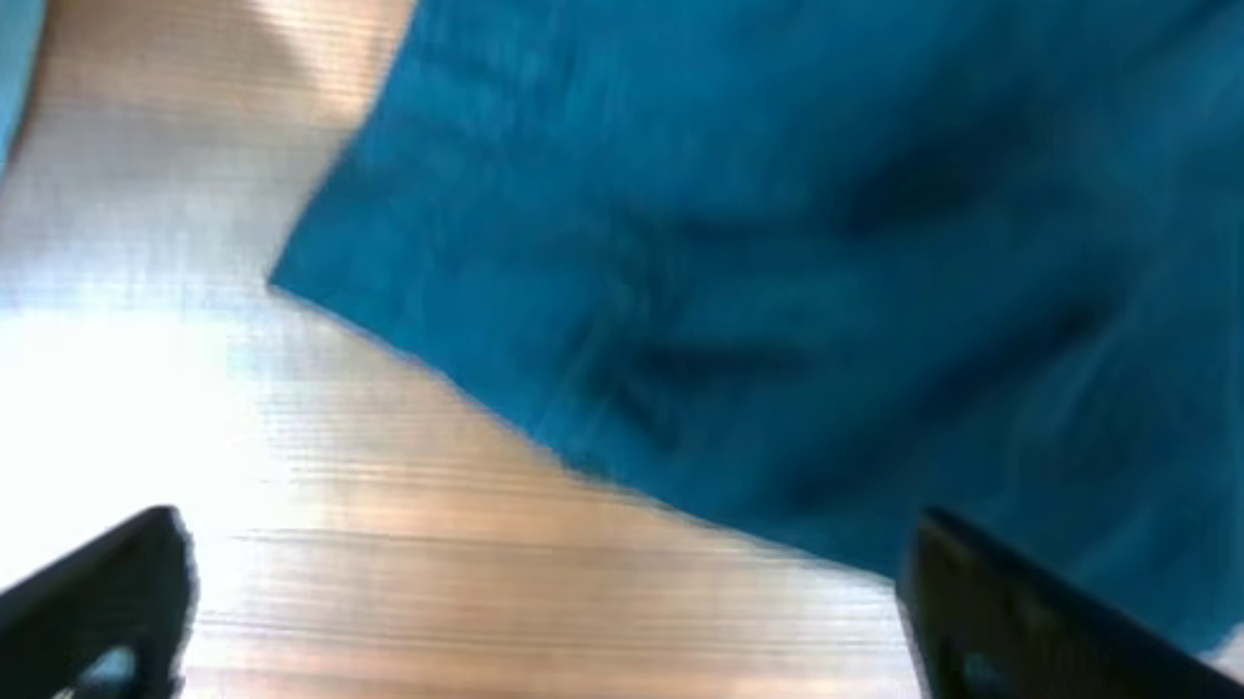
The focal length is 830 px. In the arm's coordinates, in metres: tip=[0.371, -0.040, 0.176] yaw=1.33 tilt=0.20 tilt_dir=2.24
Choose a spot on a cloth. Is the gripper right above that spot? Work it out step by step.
Cloth: at (871, 100)
Where the gripper would land: (480, 192)
Gap right in the picture ≈ 0.135 m
Gap up in the picture ≈ 0.030 m
Picture right, in the arm's axes = (cos(yaw), sin(yaw)) = (cos(1.33), sin(1.33)) = (0.238, 0.971)
Picture up, in the arm's axes = (-sin(yaw), cos(yaw)) = (-0.971, 0.238)
Move = gap right × picture right + gap up × picture up = 0.135 × (0.238, 0.971) + 0.030 × (-0.971, 0.238) = (0.003, 0.138) m
Target = tip + move = (0.371, -0.040) + (0.003, 0.138) = (0.374, 0.098) m
Distance to move = √(0.003² + 0.138²) = 0.138 m
Lined up (within 0.02 m)? 0.138 ≥ 0.02, so no
